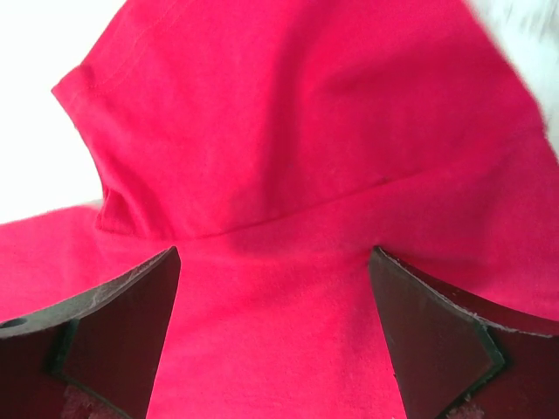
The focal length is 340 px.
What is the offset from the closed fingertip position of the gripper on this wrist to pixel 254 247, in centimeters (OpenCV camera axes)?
(-0.9, -0.3, 1.7)

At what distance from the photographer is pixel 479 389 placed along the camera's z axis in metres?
0.07

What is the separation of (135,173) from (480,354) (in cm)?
17.1

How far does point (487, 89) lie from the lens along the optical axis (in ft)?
0.43

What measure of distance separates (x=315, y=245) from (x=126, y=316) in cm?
8.5

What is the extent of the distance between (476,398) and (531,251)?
0.279 ft

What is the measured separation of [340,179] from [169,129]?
9.1 centimetres

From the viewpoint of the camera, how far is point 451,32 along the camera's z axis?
13.1 cm

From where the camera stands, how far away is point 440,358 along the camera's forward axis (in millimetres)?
86

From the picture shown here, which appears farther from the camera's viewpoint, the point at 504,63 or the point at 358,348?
the point at 358,348

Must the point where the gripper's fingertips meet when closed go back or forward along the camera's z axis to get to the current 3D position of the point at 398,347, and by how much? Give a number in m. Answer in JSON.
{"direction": "back", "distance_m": 0.032}

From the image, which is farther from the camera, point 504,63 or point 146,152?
point 146,152

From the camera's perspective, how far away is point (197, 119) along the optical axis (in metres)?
0.17

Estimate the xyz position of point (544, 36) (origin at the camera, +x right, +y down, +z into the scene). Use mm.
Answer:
(98, -64, 124)

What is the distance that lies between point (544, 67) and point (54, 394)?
17.9 cm

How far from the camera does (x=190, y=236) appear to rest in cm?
17.8

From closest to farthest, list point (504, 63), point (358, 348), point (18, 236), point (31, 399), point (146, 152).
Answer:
1. point (31, 399)
2. point (504, 63)
3. point (358, 348)
4. point (146, 152)
5. point (18, 236)

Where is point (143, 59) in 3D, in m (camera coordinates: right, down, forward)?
(-0.069, -0.077, 0.173)

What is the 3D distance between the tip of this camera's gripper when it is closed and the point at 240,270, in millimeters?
29

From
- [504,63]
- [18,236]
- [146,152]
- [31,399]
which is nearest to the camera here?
[31,399]

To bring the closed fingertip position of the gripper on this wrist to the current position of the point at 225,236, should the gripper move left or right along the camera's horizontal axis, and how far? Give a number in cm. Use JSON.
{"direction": "left", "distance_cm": 2.4}

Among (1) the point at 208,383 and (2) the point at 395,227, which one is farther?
(1) the point at 208,383

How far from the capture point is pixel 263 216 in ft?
0.54

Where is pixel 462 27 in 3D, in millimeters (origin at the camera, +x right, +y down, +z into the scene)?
(71, -70, 130)

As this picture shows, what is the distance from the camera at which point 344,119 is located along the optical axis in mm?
148

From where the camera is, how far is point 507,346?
6.1 cm

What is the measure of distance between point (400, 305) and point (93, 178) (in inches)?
7.21
